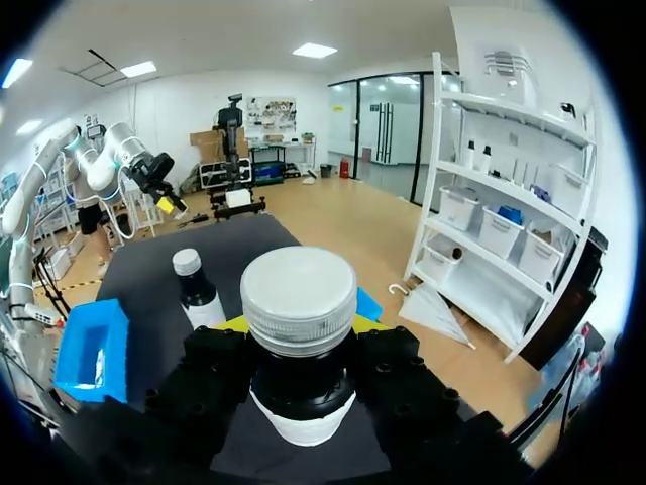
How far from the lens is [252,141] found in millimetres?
4047

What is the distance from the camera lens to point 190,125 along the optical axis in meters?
3.27

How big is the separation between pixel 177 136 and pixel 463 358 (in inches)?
197.78

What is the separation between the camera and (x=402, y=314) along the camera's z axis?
1295mm

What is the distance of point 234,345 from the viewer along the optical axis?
0.239ft

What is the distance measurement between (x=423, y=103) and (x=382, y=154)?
52.97 inches

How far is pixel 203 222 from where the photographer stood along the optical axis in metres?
2.50

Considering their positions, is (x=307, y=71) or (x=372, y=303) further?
(x=307, y=71)

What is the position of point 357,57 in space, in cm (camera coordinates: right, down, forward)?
(90.1, -346.8, 296.8)

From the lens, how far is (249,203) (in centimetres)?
261.2

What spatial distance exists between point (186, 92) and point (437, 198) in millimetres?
4839

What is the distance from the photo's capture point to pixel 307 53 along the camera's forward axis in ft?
8.96

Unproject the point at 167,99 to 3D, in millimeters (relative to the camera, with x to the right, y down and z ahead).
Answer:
(-2768, -2632, 2759)

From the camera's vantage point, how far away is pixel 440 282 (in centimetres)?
132.9

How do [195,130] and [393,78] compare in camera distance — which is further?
[195,130]

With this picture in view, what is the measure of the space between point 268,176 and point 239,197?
169.2 centimetres

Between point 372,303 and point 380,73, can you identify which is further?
point 380,73

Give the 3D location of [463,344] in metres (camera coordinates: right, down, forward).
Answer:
(0.990, 0.699, 0.991)

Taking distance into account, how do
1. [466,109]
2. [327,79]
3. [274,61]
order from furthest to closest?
[327,79] > [274,61] > [466,109]

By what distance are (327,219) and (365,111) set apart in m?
2.67

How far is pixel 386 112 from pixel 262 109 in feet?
8.25

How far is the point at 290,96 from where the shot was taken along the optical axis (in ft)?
13.17

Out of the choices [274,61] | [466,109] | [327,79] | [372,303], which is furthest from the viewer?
[327,79]
